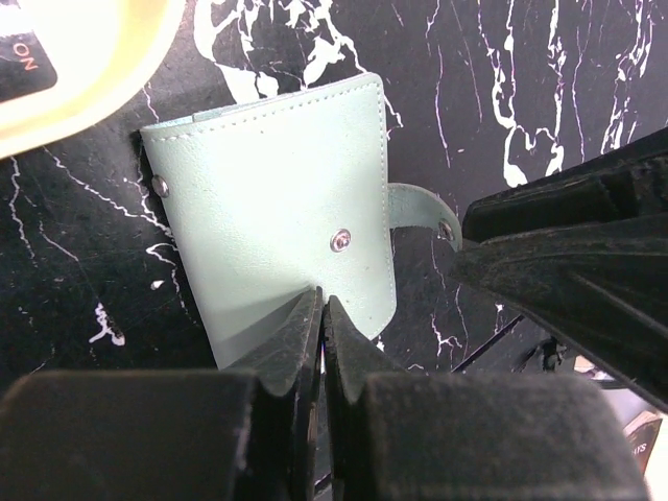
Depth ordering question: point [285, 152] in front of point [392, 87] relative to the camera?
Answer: yes
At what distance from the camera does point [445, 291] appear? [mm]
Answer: around 224 millimeters
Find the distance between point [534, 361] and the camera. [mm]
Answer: around 325 millimeters
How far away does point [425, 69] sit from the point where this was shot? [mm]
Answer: around 171 millimeters
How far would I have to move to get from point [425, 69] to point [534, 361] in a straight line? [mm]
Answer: around 257 millimeters
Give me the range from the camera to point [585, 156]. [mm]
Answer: around 276 millimeters
